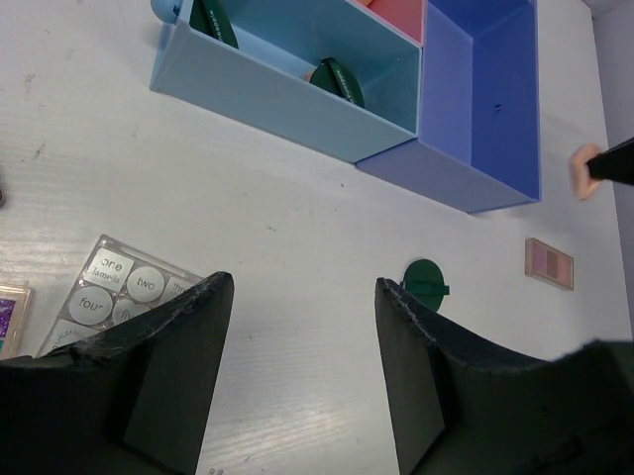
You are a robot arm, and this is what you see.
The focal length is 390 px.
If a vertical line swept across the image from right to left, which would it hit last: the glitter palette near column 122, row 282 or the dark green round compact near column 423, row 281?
the glitter palette
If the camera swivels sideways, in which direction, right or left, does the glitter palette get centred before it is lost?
left
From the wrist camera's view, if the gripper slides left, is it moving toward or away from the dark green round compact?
away from
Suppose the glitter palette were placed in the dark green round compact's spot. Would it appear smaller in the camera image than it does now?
yes
